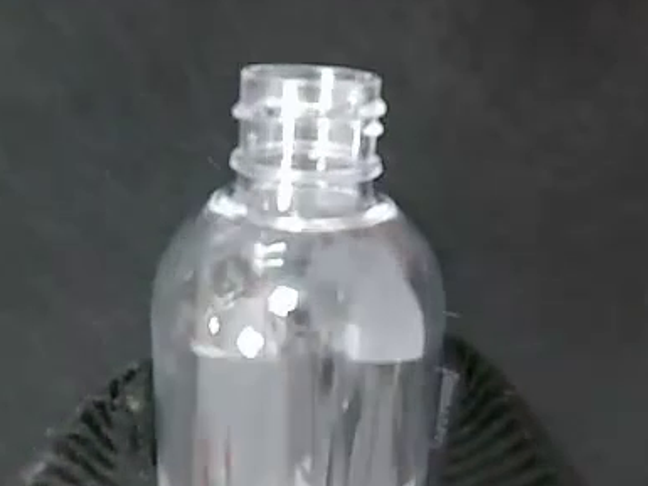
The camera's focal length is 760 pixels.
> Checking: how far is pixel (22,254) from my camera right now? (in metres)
0.174 metres
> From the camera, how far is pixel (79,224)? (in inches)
6.8 inches
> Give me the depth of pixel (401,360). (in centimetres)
10.6 centimetres
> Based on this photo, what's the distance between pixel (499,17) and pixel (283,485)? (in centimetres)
11.1 centimetres
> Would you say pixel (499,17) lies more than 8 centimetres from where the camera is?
Yes
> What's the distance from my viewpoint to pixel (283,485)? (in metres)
0.104 metres
